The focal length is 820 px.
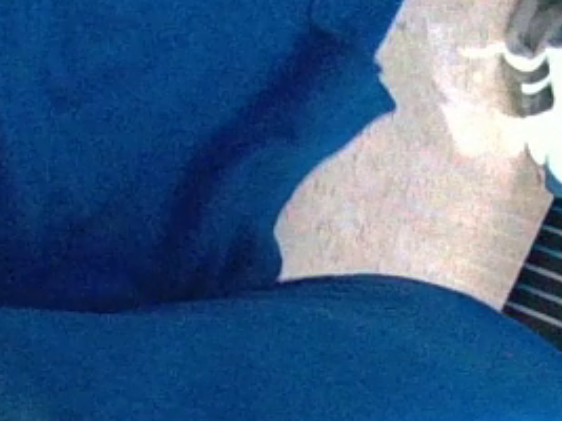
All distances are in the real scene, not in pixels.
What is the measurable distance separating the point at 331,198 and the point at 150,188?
141 millimetres

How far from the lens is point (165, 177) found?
27.6 cm

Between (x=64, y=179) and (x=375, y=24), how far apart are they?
165mm

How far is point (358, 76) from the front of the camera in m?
0.346

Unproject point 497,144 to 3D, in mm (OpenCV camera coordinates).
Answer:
(137, -40, 563)

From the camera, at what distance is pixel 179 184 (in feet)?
0.926

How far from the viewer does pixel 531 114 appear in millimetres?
550

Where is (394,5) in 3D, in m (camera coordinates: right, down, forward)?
(0.045, -0.083, 0.359)

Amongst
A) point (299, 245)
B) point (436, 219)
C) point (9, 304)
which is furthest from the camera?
point (436, 219)

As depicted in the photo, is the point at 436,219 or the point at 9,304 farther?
the point at 436,219

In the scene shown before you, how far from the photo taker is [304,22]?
0.324 metres

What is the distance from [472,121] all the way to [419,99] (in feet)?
0.274

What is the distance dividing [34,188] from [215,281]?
0.297ft

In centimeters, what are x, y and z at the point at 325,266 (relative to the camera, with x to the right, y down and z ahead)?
(2.1, 2.8, 41.3)

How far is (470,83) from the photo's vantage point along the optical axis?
19.10 inches

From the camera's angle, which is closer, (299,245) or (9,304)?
(9,304)

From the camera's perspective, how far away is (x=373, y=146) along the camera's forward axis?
41.2 cm

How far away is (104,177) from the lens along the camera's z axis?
0.829 feet

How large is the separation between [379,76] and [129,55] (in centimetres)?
16.8

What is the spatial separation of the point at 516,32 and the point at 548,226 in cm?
30.7

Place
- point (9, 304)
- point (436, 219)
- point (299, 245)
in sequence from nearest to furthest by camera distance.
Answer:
1. point (9, 304)
2. point (299, 245)
3. point (436, 219)

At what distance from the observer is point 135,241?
0.266 meters
